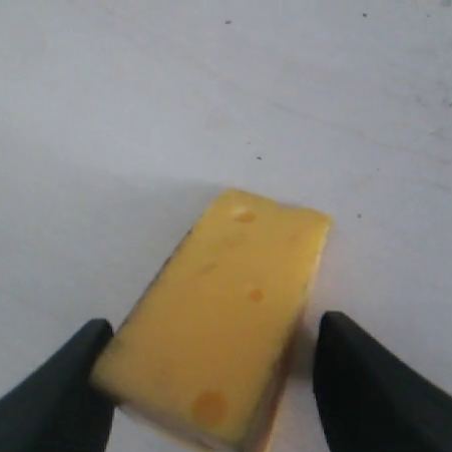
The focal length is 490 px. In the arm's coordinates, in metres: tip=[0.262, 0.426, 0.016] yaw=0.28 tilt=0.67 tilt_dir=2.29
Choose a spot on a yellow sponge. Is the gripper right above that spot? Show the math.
Yellow sponge: at (219, 322)
Spot straight below the gripper: (214, 351)
Gap right in the image: about 0.007 m
Gap up in the image: about 0.006 m
Image right, in the arm's axes = (cos(yaw), sin(yaw)) = (cos(0.28), sin(0.28)) = (0.961, 0.276)
Image up, in the arm's axes = (-sin(yaw), cos(yaw)) = (-0.276, 0.961)
Move = gap right * image right + gap up * image up = 0.007 * (0.961, 0.276) + 0.006 * (-0.276, 0.961) = (0.005, 0.008) m
Target = tip + move = (0.262, 0.426) + (0.005, 0.008) = (0.267, 0.434) m
Distance to move = sqrt(0.005^2 + 0.008^2) = 0.009 m
Lined up (within 0.02 m)? 0.009 < 0.02, so yes
